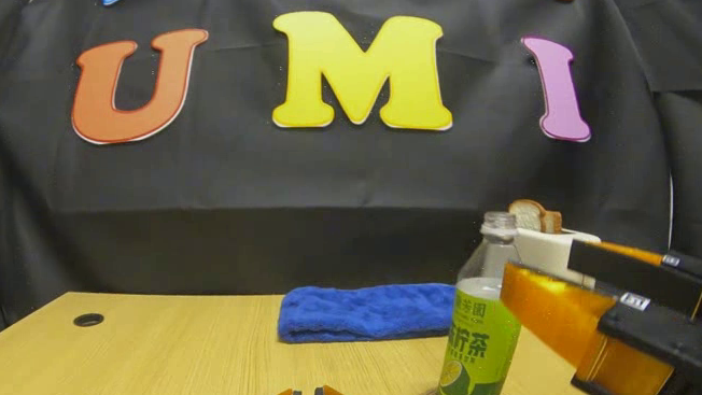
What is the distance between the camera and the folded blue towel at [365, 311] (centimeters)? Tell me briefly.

I'd say 45.8 cm.

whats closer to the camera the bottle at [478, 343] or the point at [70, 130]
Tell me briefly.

Pretty sure it's the bottle at [478, 343].

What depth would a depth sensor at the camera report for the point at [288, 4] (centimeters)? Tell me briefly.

Around 63.4 cm.

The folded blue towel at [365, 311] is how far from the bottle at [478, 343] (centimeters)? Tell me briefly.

approx 26.0 cm

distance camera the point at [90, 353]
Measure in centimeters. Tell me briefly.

The camera is 30.2 cm from the point at [90, 353].

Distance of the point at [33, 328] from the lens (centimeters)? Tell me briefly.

32.4 cm or so.

